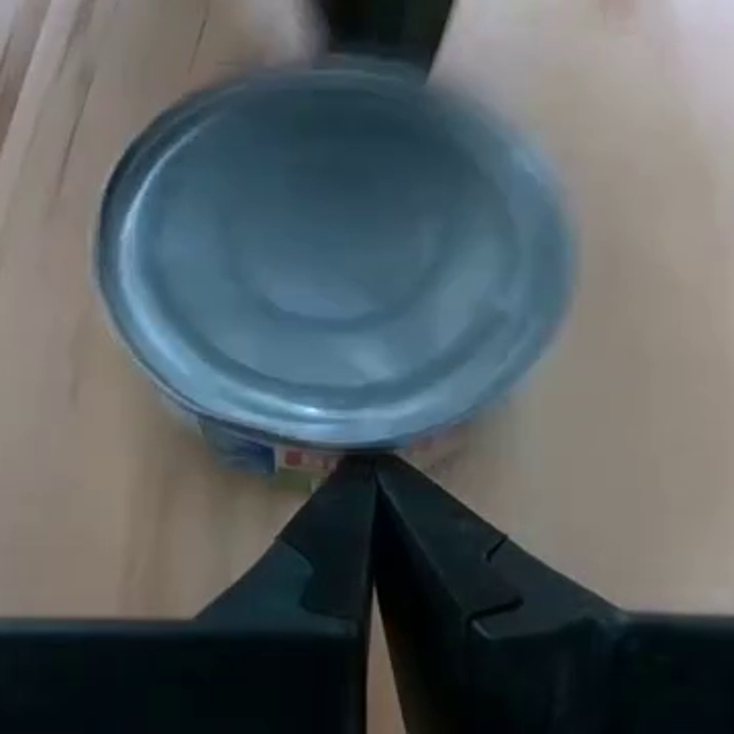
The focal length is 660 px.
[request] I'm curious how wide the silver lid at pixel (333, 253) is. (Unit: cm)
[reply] 9.3
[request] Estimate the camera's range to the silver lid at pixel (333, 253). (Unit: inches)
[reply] 5.2
